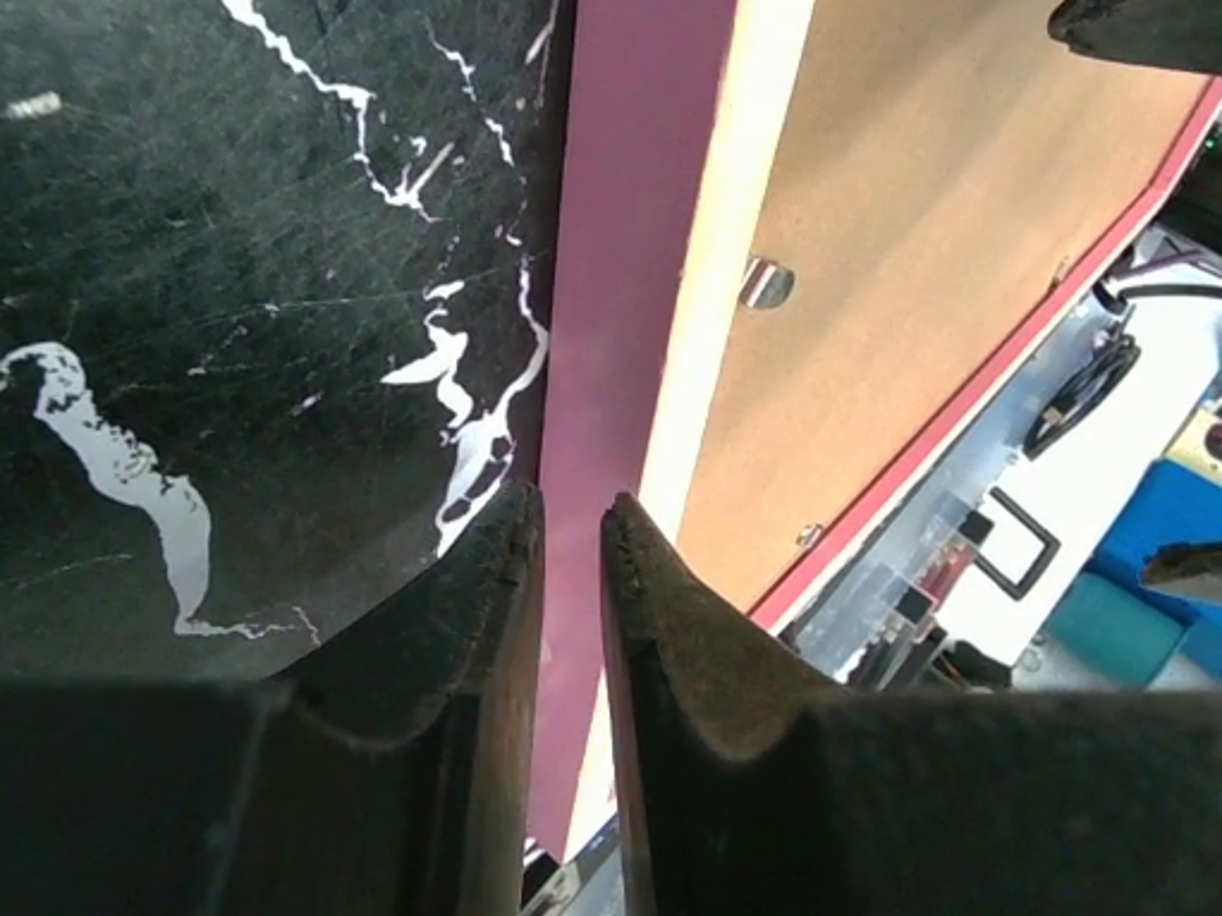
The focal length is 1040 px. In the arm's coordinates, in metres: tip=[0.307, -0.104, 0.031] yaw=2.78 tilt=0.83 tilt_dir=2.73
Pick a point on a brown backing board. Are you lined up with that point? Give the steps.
Brown backing board: at (972, 142)
Where the gripper would land, going straight down: (495, 443)
Error right in the picture ~ 0.150 m
Error up in the picture ~ -0.029 m (measured in the arm's xy plane; from this camera angle, the point appears above the landing spot)
Picture right, in the arm's axes = (cos(yaw), sin(yaw)) = (cos(2.78), sin(2.78)) = (-0.935, 0.354)
Picture up, in the arm's axes = (-sin(yaw), cos(yaw)) = (-0.354, -0.935)
Move = error right * picture right + error up * picture up = 0.150 * (-0.935, 0.354) + (-0.029) * (-0.354, -0.935) = (-0.130, 0.080) m
Goal = tip + move = (0.307, -0.104) + (-0.130, 0.080) = (0.177, -0.024) m
Distance to move = sqrt((-0.130)**2 + 0.080**2) = 0.153 m
Lined up (within 0.02 m)? 0.153 >= 0.02, so no
